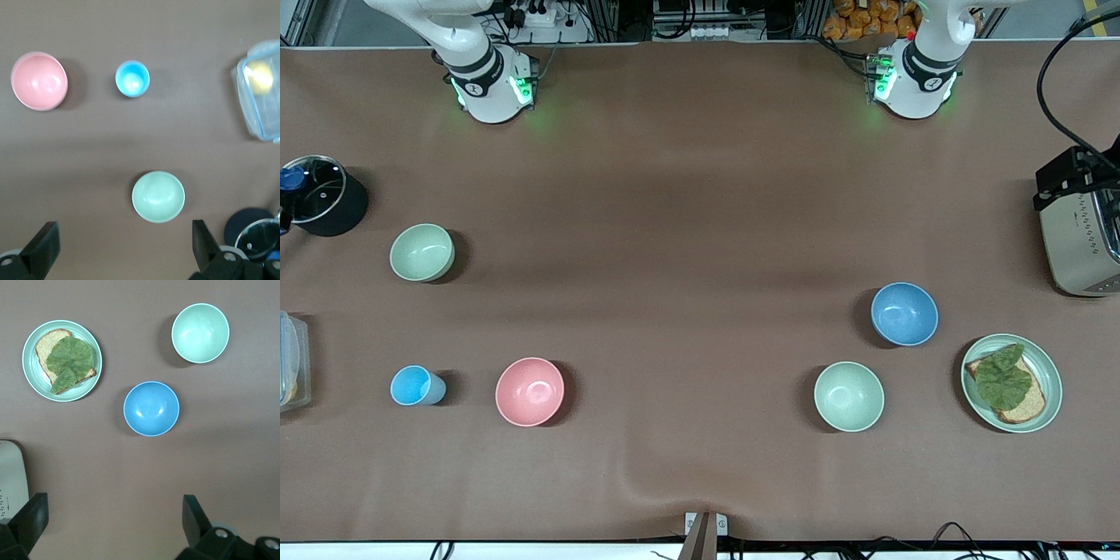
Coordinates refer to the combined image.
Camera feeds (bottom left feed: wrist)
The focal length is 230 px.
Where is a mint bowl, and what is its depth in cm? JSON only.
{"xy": [199, 334], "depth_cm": 57.5}
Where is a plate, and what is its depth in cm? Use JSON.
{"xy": [34, 373], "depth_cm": 58.2}
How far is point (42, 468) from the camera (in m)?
0.633
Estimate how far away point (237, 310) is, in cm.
57.5
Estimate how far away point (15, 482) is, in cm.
56.1
